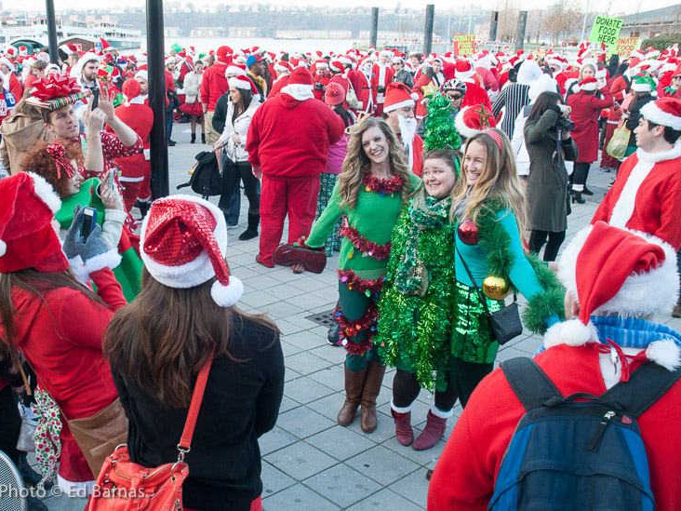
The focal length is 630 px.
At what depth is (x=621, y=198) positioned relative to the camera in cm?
522

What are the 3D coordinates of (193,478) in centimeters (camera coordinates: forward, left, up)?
(207, 49, -74)

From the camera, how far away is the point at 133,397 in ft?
6.69

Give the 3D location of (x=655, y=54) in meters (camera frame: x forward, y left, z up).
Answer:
(20.58, -10.32, 6.59)

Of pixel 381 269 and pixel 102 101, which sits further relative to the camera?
pixel 102 101

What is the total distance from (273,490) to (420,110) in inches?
305

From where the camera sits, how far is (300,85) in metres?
6.79

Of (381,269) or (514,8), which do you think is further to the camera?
(514,8)

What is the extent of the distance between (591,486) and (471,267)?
1.89 m

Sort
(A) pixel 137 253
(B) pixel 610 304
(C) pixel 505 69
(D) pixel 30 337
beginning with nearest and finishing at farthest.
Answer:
(B) pixel 610 304 → (D) pixel 30 337 → (A) pixel 137 253 → (C) pixel 505 69

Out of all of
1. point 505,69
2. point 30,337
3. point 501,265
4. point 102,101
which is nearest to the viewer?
point 30,337

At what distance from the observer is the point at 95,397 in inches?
104

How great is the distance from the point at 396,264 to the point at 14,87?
13.4 meters

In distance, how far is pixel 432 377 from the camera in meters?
3.65

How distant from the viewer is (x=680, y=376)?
1605 mm

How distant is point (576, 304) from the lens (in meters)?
1.79

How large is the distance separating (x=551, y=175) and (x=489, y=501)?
5.11 meters

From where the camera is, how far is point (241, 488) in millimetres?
2112

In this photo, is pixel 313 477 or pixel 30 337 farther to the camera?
pixel 313 477

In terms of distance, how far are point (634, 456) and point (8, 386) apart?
2693mm

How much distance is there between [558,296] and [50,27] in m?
11.5

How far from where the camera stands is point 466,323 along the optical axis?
339 centimetres

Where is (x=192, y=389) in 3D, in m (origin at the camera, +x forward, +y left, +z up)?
(1.96, 0.46, -0.42)
